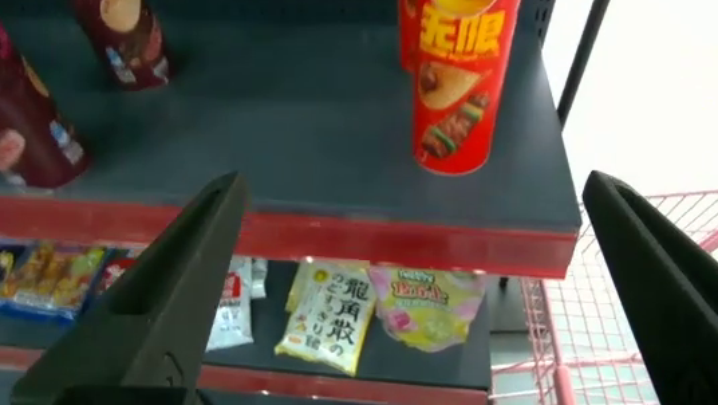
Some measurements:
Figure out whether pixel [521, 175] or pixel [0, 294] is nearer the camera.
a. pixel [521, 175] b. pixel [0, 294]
a.
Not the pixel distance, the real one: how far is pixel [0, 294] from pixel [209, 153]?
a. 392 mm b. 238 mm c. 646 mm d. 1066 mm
c.
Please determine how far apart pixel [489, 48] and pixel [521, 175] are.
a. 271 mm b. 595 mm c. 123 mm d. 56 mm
c.
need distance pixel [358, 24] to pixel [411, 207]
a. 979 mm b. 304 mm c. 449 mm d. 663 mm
b.
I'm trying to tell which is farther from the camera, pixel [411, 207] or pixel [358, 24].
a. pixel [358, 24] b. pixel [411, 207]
a.
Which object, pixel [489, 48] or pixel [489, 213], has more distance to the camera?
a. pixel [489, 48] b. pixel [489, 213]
b.
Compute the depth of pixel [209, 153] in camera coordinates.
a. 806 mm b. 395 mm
b.
